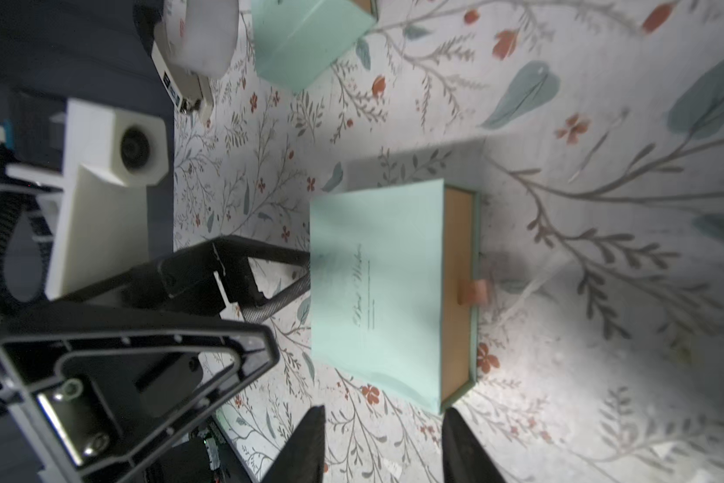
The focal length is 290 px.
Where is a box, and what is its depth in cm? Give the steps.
Location: (396, 238)
Edge pixels: (394, 394), (395, 187)
Apparent span = √((395 − 394)² + (394 − 187)²) = 207 px
Real span ≈ 8.9 cm
Distance from the camera = focal length × real span ÷ apparent span = 290 × 8.9 ÷ 207 = 12.5 cm
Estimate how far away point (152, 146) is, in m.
0.146
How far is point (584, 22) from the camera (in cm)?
11.3
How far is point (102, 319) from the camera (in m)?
0.096
